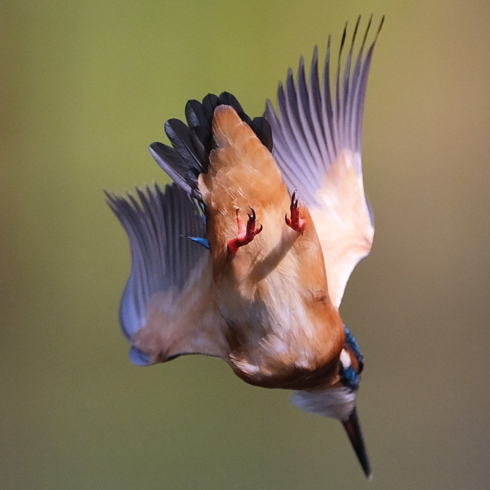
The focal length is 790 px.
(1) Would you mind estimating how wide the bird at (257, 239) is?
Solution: 9.3 centimeters
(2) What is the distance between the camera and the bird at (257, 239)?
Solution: 26.8 centimeters
